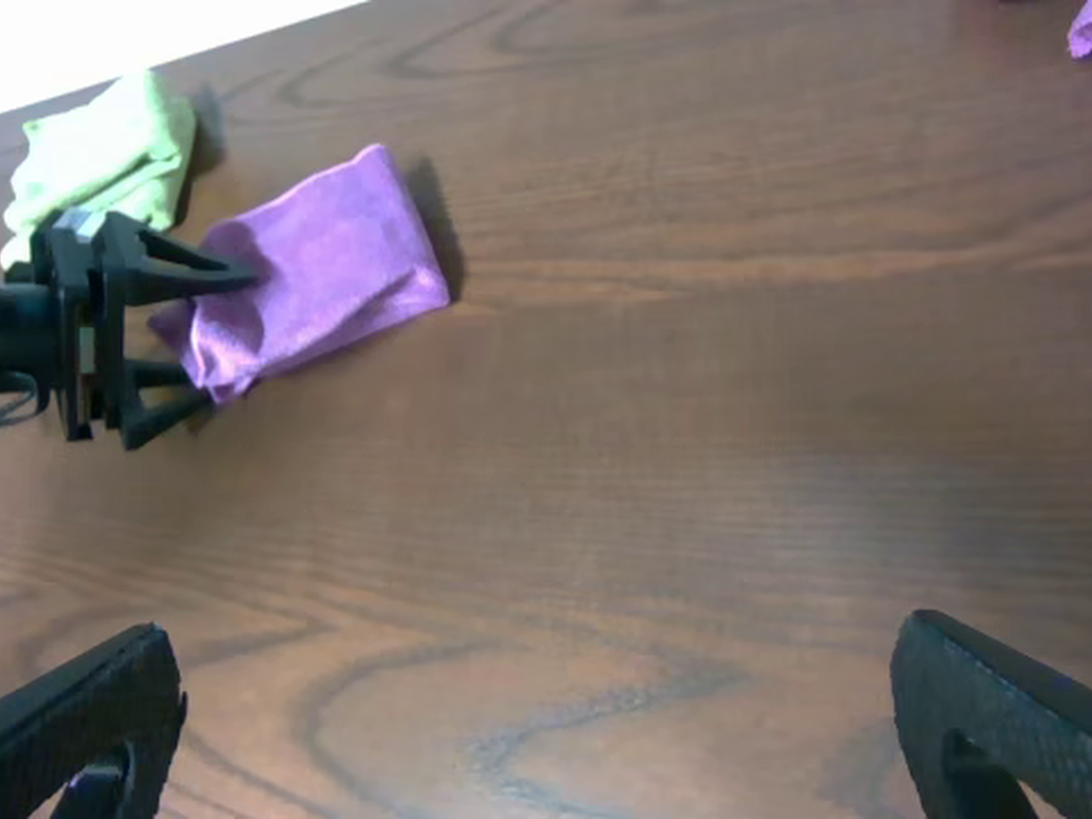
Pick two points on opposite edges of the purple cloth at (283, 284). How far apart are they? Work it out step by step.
Actual size ≈ 16.1 cm
Edge pixels: (165, 340), (420, 220)
Apparent size = √((420 - 165)² + (340 - 220)²) = 282 px
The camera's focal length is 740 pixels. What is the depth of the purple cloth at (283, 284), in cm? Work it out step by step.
Depth = focal length · actual size / apparent size = 740 · 16.1 / 282 = 42.2 cm
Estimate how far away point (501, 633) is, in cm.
32.9
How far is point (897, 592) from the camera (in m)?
0.276
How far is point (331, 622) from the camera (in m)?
0.366
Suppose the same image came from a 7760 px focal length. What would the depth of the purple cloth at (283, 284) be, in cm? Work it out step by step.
Depth = focal length · actual size / apparent size = 7760 · 16.1 / 282 = 443.0 cm
